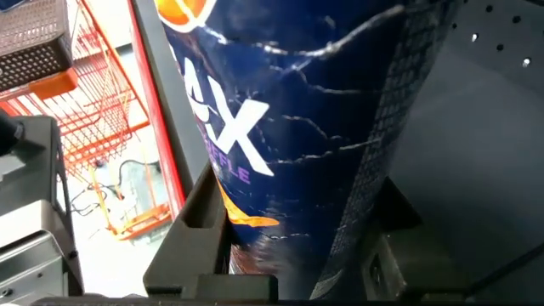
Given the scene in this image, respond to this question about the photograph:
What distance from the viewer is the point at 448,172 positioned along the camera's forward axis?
0.215 m

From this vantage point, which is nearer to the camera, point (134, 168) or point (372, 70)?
point (372, 70)

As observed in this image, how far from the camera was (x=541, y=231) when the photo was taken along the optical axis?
0.594 ft

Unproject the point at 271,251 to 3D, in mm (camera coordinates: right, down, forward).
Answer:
(0, 29, 83)

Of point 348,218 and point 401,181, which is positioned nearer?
point 348,218

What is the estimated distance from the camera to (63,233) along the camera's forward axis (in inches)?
14.31

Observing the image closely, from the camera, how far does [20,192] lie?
375 mm

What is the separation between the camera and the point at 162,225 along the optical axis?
3.994 feet

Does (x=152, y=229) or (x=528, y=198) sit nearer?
(x=528, y=198)

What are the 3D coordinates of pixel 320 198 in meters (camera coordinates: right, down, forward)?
(0.012, 0.011, 0.065)

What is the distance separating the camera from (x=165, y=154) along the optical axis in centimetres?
24.8

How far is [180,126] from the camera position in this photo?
27.2cm

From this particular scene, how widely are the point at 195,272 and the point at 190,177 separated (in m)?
0.167

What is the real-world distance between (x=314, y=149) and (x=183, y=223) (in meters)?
0.050

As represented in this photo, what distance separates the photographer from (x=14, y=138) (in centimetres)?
42.3

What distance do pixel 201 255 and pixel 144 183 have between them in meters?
1.435

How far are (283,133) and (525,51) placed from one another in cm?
28.9
